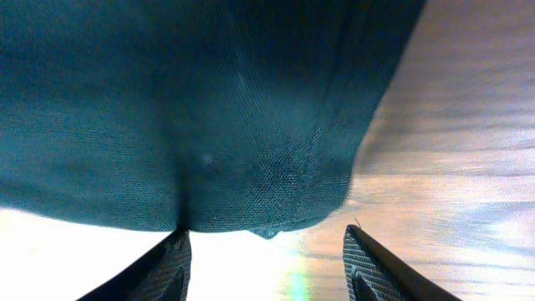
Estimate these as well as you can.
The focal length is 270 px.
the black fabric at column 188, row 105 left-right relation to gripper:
left
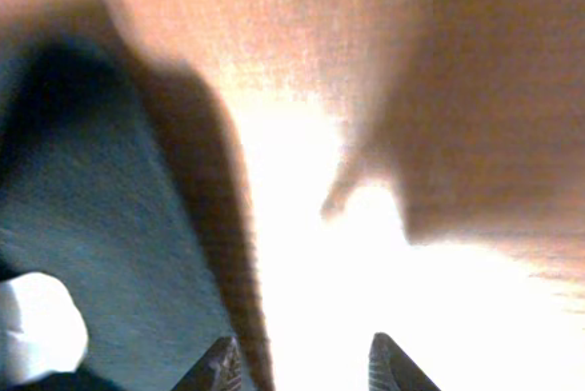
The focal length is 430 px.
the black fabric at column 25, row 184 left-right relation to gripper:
left
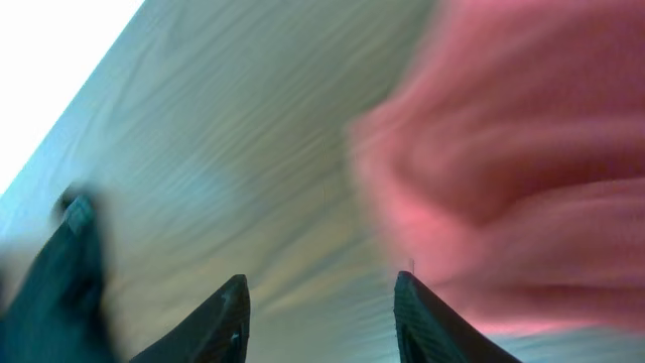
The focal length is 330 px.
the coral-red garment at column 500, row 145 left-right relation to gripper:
right
